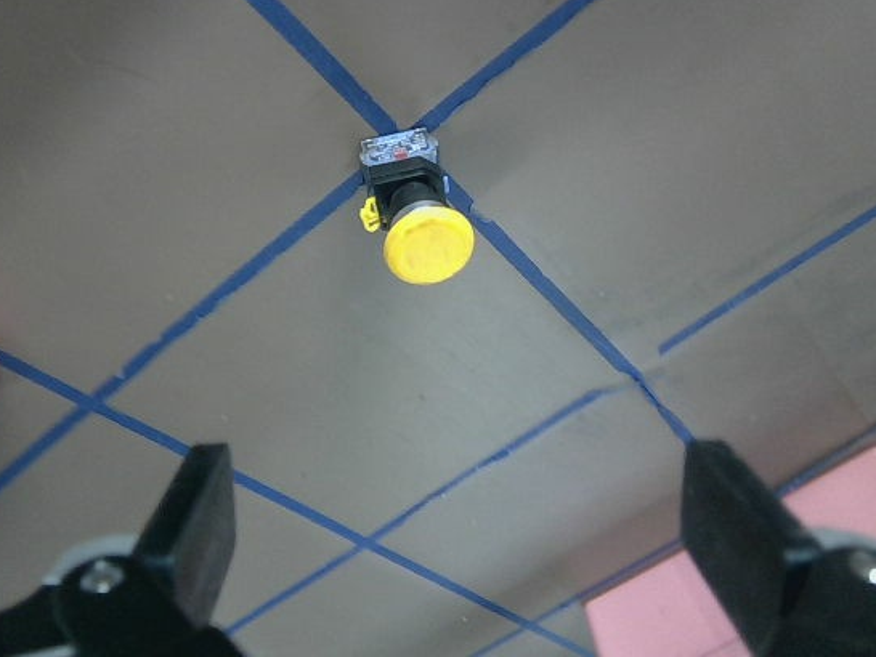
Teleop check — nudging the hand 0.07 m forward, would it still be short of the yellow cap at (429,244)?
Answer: Yes.
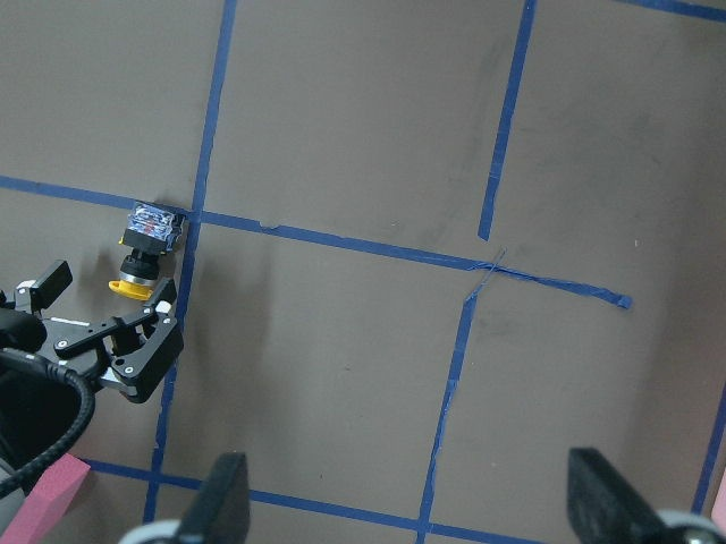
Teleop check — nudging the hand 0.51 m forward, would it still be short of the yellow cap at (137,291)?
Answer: No.
